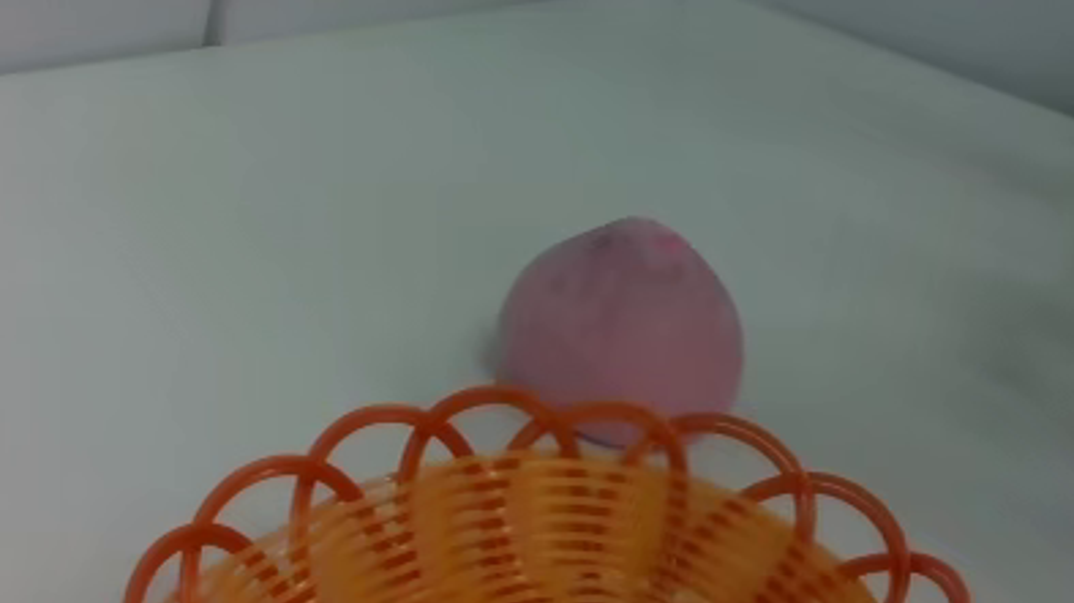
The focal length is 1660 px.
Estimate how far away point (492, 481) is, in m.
0.341
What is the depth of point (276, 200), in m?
0.522
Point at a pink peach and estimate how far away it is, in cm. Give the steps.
Location: (622, 328)
Edges: (505, 301), (740, 326)
Size in pixels = √((740 - 505)² + (326 - 301)²) = 236 px
True size ≈ 6.1 cm
Depth = focal length · true size / size in pixels = 1660 · 6.1 / 236 = 42.9 cm
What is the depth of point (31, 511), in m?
0.348
